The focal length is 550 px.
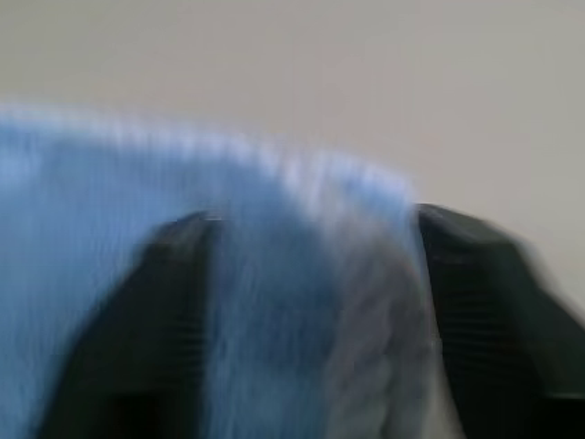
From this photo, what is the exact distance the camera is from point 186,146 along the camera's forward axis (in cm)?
13.3

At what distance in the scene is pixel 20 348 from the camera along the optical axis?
97 mm

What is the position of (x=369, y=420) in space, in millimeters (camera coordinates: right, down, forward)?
(12, 31, 86)

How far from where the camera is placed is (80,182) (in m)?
0.131

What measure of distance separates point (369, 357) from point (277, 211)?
0.035m

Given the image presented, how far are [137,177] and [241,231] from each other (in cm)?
3.4

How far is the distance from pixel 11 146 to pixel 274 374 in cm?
9.8

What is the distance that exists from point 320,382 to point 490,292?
0.032m

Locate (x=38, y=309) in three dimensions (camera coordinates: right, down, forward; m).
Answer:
(-0.050, 0.018, 0.105)

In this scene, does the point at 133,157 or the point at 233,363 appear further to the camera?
the point at 133,157

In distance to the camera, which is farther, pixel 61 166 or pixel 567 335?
pixel 61 166

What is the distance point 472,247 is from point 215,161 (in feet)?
0.214

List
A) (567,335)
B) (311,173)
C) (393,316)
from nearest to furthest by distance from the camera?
(567,335)
(393,316)
(311,173)

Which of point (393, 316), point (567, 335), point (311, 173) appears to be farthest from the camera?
point (311, 173)

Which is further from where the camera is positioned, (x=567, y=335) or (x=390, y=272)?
(x=390, y=272)

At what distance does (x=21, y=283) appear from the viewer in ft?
0.363

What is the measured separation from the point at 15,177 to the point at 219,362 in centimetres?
7.9

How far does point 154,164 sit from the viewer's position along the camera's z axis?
0.130 m

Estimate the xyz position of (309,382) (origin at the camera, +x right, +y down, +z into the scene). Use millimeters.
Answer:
(3, 27, 91)

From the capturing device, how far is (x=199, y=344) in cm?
7.5

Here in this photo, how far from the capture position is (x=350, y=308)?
9.6 centimetres

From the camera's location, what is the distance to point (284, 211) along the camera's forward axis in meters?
0.111

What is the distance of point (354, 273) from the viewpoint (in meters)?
0.100
